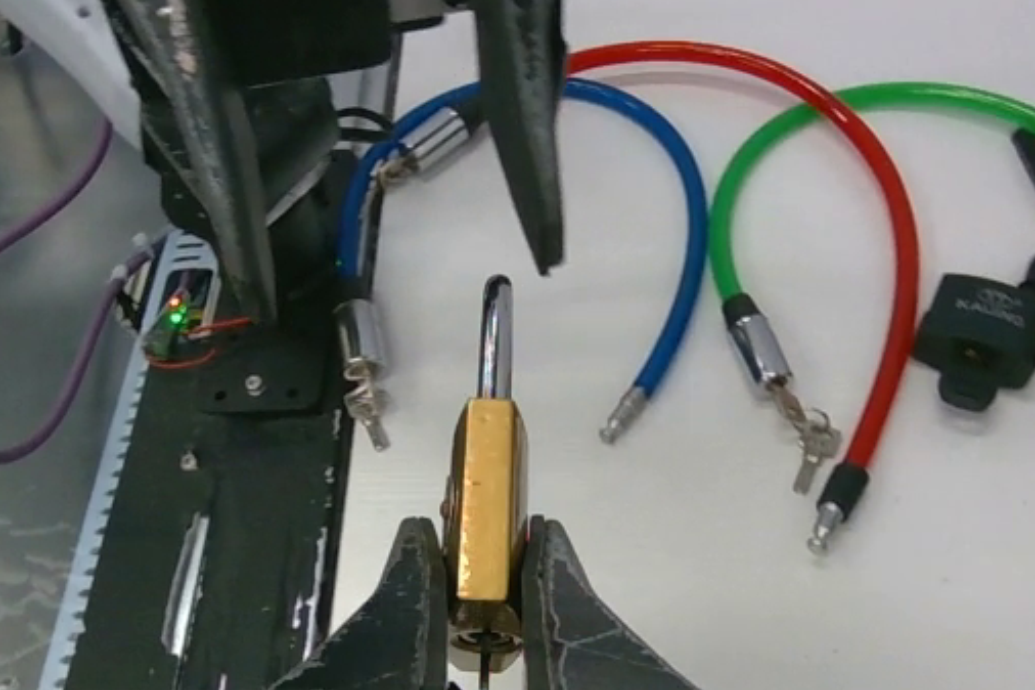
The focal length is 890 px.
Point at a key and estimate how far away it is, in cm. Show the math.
Pixel: (821, 439)
Endpoints: (802, 494), (828, 418)
Apparent size = √((828 - 802)² + (494 - 418)²) = 80 px
Real size ≈ 4.1 cm
Depth = focal length · real size / apparent size = 890 · 4.1 / 80 = 45.6 cm
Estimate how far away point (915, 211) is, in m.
0.507
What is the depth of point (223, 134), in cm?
15.9
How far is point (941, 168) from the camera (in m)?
0.523
